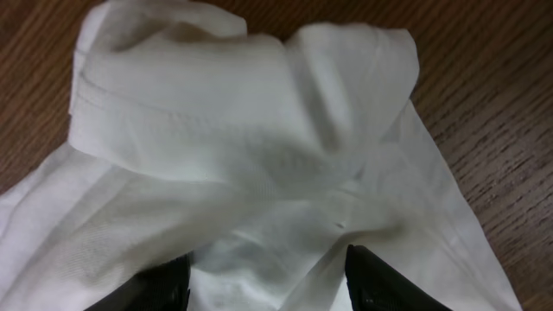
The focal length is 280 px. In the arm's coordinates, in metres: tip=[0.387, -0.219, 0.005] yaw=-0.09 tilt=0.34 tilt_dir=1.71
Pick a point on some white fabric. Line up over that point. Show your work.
White fabric: pixel (251, 156)
Where the gripper would land: (275, 248)
Offset right in the picture ≈ -0.007 m
Offset up in the picture ≈ 0.034 m
Picture right, in the arm's axes = (cos(yaw), sin(yaw)) = (cos(-0.09), sin(-0.09)) = (0.996, -0.090)
Picture up, in the arm's axes = (-sin(yaw), cos(yaw)) = (0.090, 0.996)
Move = offset right × picture right + offset up × picture up = -0.007 × (0.996, -0.090) + 0.034 × (0.090, 0.996) = (-0.004, 0.034) m
Goal = tip + move = (0.387, -0.219) + (-0.004, 0.034) = (0.383, -0.185) m
Length of the move = √((-0.004)² + 0.034²) = 0.034 m
Lined up already (within 0.02 m)? 0.034 ≥ 0.02, so no
